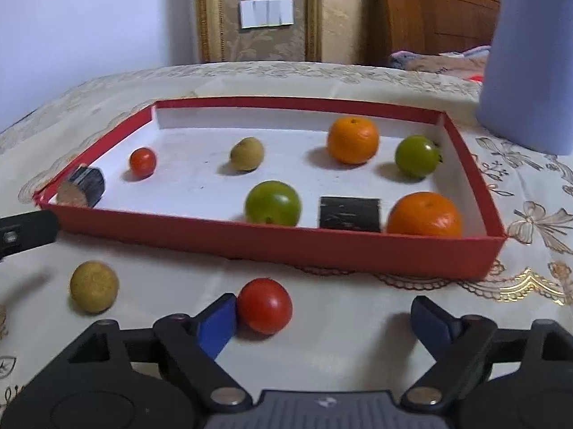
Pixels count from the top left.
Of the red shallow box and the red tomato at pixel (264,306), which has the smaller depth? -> The red tomato
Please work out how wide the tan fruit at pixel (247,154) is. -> 2.9cm
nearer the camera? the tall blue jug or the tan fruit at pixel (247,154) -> The tan fruit
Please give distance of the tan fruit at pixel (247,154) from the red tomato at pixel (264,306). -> 15.2cm
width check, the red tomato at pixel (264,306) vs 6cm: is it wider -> No
